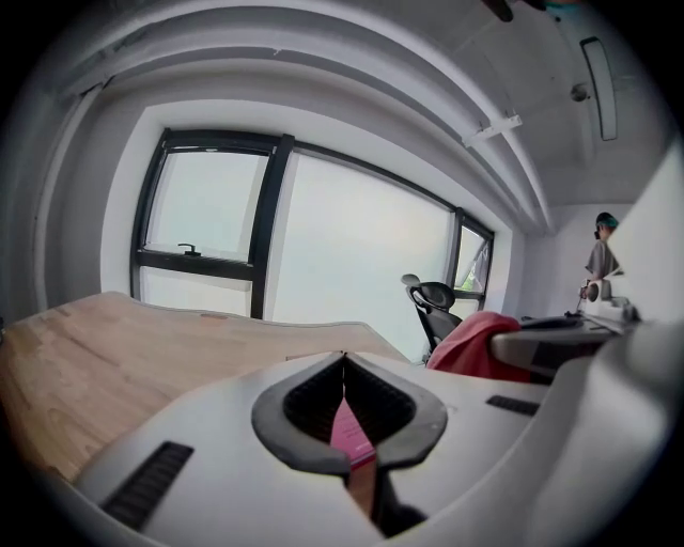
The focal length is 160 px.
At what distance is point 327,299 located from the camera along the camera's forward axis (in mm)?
1138

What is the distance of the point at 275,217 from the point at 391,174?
3.036 feet

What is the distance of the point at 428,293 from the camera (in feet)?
2.286

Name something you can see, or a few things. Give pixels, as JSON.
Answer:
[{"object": "book", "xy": [350, 430]}]

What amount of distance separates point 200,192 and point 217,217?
220 millimetres

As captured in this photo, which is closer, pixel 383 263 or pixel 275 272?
pixel 275 272

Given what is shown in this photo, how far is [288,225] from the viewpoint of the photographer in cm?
101.0

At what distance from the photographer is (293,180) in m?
0.974

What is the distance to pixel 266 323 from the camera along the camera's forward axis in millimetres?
609

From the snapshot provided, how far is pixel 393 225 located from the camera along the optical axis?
1.233 meters

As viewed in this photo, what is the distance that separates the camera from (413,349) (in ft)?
4.805

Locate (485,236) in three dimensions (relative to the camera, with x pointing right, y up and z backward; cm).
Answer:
(182.8, 46.0, -162.6)

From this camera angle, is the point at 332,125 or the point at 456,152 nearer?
the point at 332,125

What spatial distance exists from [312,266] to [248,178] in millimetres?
725

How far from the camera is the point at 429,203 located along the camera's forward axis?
1319 millimetres

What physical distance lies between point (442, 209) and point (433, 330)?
1.175 metres

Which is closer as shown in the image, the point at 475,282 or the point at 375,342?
the point at 375,342

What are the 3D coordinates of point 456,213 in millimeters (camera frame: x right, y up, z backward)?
(1166, 605, -1380)
